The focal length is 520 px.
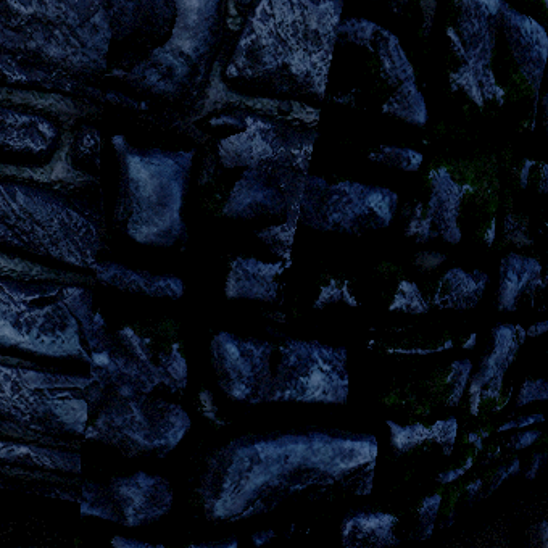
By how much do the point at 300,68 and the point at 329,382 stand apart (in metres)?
1.24

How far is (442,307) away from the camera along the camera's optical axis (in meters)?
2.46

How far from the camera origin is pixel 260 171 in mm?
1983

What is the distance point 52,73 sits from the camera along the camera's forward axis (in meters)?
1.95

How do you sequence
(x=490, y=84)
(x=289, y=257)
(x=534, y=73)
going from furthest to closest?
(x=534, y=73), (x=490, y=84), (x=289, y=257)

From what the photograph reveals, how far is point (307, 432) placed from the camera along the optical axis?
2213 millimetres

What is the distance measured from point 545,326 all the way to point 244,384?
2184mm

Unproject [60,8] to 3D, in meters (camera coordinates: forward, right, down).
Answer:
(1.89, -0.72, -0.89)

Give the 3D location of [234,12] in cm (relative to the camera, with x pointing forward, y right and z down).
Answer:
(185, -13, -88)

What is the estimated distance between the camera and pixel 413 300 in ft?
7.69

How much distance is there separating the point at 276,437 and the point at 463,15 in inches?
79.1

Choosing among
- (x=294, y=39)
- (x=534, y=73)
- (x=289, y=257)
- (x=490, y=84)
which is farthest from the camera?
(x=534, y=73)

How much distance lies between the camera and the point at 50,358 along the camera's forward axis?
7.53ft

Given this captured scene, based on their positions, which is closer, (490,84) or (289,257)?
(289,257)

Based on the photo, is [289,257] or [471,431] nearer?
[289,257]

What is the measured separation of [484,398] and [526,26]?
6.31 ft

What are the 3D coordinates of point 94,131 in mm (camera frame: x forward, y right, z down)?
(2000, -657, -515)

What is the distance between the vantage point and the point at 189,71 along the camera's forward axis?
6.28 ft

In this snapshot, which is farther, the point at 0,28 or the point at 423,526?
the point at 423,526

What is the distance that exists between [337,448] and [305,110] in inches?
56.0

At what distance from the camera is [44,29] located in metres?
1.92

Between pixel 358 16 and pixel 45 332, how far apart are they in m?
1.84

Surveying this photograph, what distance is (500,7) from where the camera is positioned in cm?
243
